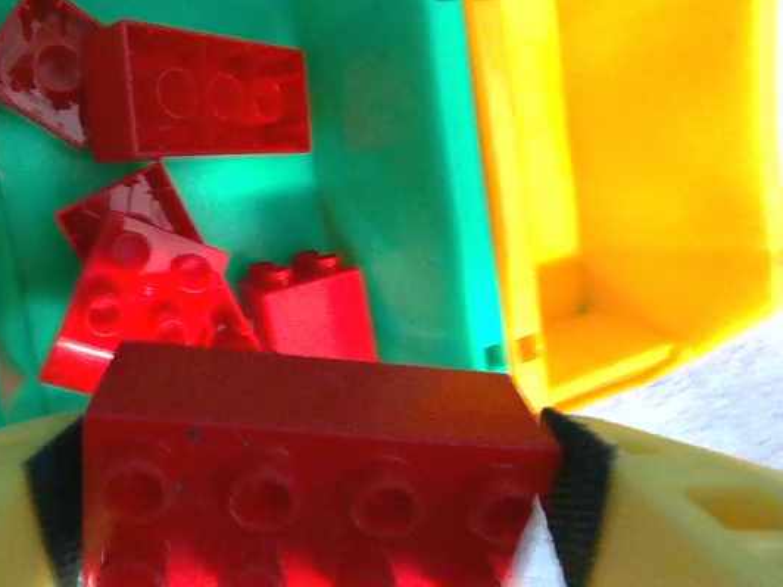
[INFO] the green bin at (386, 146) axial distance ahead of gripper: 8.1 cm
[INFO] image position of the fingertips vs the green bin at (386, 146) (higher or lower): Lower
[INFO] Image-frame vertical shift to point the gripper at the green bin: Up
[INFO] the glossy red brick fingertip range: 1.8 cm
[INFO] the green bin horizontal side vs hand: Right
